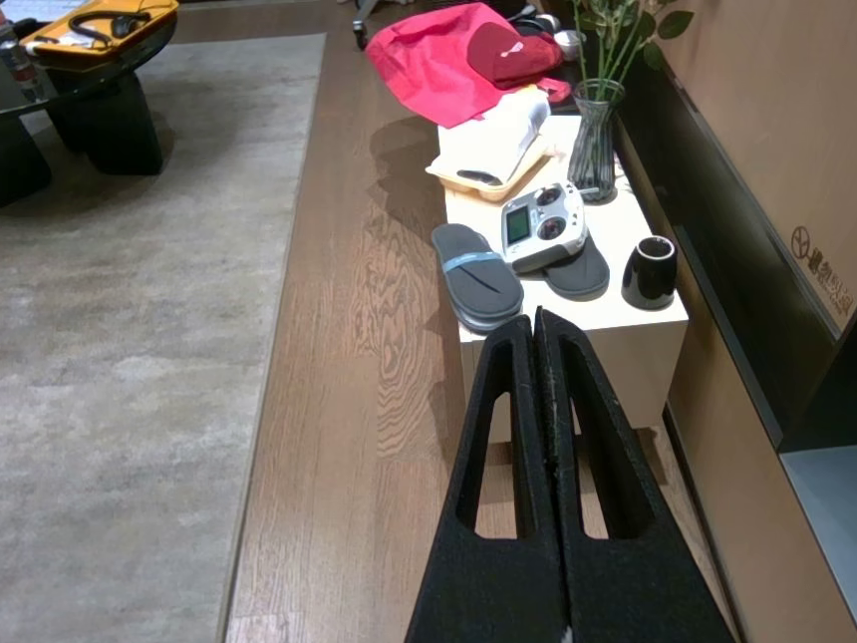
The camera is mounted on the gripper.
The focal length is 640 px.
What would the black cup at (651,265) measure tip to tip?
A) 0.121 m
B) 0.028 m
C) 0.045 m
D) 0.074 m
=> A
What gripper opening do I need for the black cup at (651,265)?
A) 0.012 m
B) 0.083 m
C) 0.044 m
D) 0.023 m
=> B
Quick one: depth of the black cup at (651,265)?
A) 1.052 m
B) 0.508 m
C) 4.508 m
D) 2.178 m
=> A
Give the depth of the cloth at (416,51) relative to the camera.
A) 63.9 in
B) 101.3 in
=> A
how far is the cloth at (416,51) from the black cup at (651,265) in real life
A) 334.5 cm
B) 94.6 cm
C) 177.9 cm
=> B
